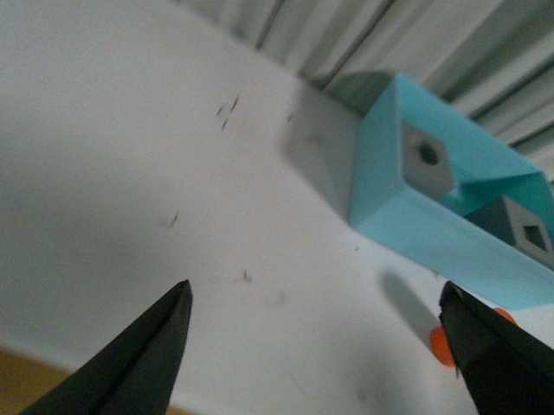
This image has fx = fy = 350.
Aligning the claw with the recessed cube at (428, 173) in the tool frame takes 0.182 m to the right and 0.104 m down.
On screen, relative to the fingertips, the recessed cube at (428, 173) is higher.
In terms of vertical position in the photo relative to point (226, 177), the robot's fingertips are further down.
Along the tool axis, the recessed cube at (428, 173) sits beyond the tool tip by 0.323 m.
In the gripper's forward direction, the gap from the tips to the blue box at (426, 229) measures 0.262 m.
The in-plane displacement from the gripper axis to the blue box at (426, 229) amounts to 0.167 m to the right and 0.149 m down.
